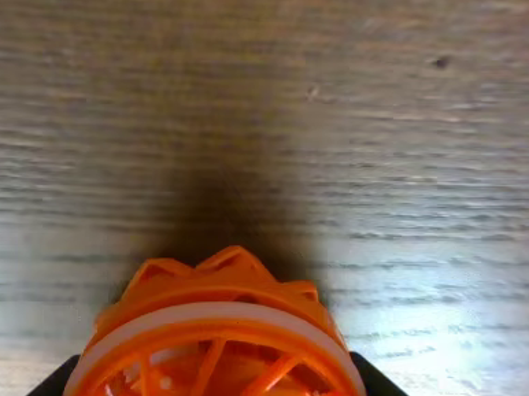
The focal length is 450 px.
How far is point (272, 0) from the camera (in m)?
0.072
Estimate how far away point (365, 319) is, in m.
0.100
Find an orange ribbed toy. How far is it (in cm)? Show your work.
Pixel: (215, 382)
Edge pixels: (81, 356), (348, 356)
Size in pixels = 348 - 81 = 267 px
Real size ≈ 4.6 cm
Distance = focal length · real size / size in pixels = 450 · 4.6 / 267 = 7.8 cm
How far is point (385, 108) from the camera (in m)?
0.080
